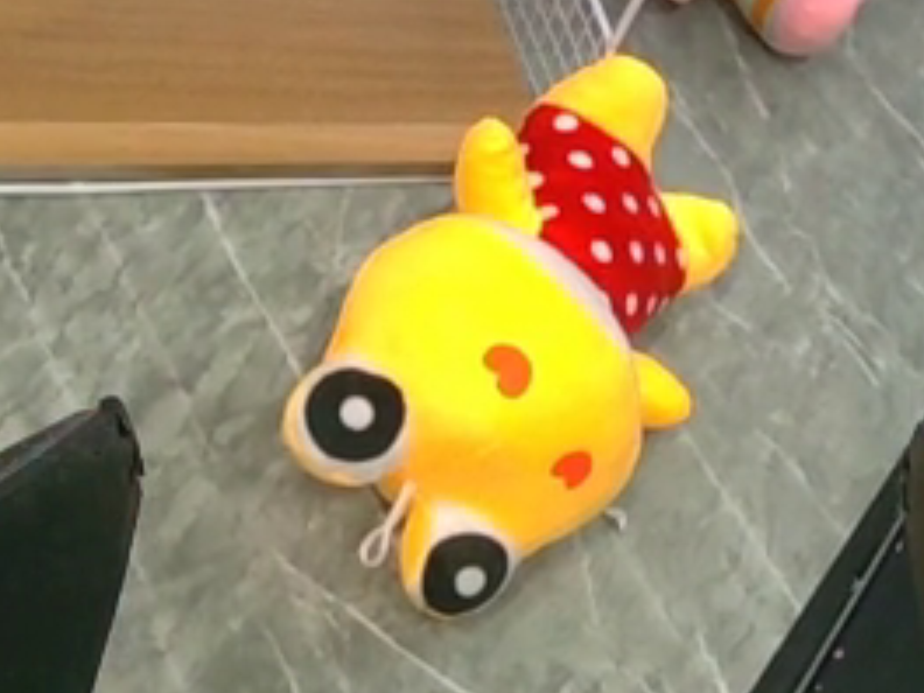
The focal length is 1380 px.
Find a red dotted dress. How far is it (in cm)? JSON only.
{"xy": [596, 197], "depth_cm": 48.8}
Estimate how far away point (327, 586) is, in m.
0.435
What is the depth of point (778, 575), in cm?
49.9
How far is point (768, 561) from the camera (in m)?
0.501
